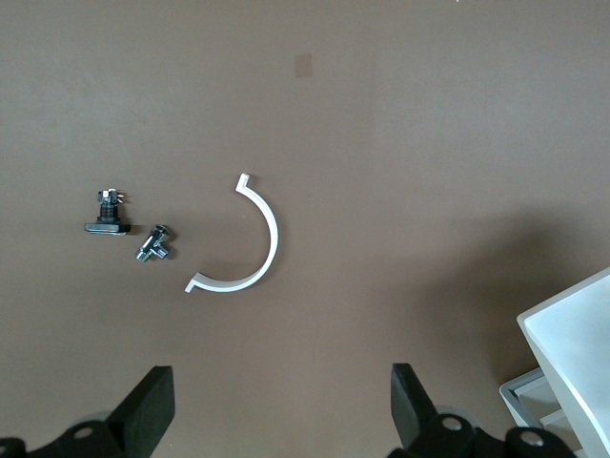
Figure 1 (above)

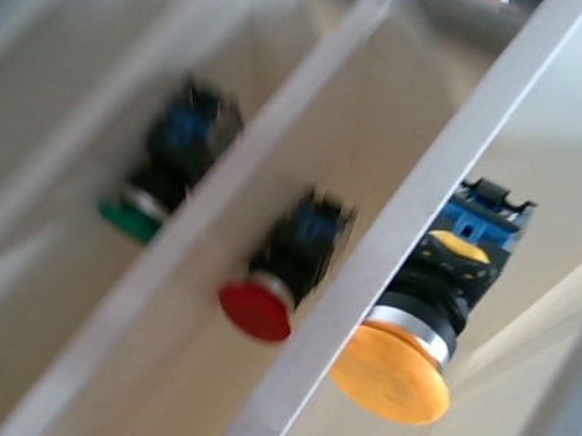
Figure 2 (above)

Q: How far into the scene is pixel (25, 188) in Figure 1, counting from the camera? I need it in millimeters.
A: 538 mm
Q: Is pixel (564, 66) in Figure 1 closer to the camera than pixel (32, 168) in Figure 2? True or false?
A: false
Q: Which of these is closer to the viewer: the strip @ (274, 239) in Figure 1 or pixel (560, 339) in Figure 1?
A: pixel (560, 339) in Figure 1
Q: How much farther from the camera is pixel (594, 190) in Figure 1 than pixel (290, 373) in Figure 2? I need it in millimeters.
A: 377 mm
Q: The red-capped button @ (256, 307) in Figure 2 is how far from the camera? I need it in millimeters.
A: 236 mm
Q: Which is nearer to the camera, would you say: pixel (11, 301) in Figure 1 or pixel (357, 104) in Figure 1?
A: pixel (357, 104) in Figure 1
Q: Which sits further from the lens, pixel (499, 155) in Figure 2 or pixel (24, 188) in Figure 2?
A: pixel (499, 155) in Figure 2
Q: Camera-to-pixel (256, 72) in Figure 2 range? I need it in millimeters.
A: 293 mm
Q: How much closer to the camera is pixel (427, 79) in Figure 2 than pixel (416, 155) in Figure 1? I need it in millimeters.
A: 262 mm
